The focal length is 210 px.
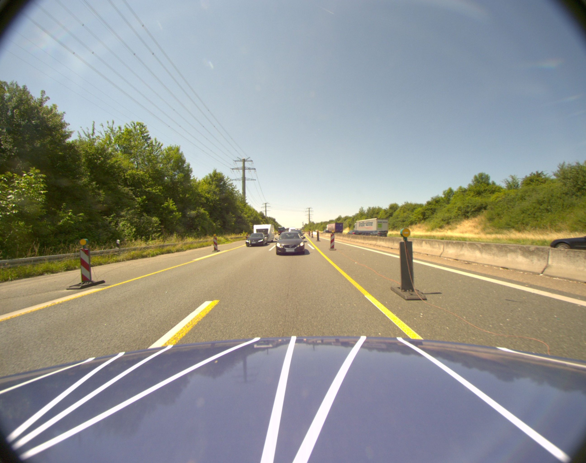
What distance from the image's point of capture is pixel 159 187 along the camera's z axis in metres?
23.8

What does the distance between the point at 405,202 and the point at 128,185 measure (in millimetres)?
64035

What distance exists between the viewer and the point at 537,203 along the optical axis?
25870 mm

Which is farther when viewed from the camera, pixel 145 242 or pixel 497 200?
pixel 497 200

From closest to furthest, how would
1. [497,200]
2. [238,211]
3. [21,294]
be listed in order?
[21,294], [497,200], [238,211]

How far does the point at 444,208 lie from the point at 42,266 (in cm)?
5779

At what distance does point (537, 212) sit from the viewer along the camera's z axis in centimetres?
2515

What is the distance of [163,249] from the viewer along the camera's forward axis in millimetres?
17561

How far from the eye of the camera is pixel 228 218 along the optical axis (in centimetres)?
4790

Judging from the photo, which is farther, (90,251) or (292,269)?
(90,251)

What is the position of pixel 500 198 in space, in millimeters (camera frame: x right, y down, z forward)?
(32624, -5630, 32512)

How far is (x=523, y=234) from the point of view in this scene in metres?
24.3

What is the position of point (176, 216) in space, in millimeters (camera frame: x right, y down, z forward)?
(-13847, -2063, 24102)

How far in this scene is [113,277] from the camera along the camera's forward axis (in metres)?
8.42

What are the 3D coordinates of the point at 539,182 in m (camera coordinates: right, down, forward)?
(39.36, -8.18, 33.05)

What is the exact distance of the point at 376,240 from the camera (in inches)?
713

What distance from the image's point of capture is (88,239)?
553 inches

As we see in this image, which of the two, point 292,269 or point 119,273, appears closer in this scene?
point 292,269

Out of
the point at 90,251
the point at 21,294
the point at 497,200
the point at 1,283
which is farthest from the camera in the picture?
the point at 497,200

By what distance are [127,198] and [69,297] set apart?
18903 millimetres

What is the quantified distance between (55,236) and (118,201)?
7527 millimetres

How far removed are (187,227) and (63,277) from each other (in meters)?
22.2

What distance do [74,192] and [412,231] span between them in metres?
54.5
